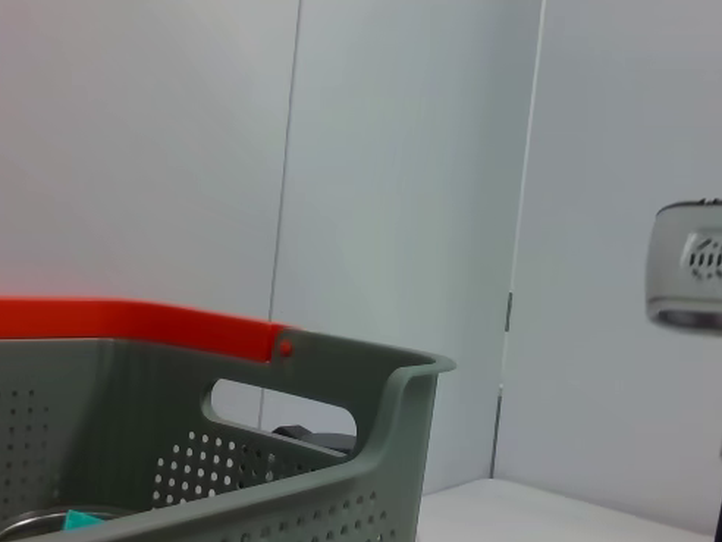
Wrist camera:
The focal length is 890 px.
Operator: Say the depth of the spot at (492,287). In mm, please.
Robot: 959 mm
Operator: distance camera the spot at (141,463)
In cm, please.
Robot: 54.3 cm
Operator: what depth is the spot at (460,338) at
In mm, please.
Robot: 917 mm
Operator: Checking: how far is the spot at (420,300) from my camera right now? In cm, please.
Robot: 85.1 cm
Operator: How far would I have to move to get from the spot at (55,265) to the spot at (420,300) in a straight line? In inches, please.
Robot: 15.8 in
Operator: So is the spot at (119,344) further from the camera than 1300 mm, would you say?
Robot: No
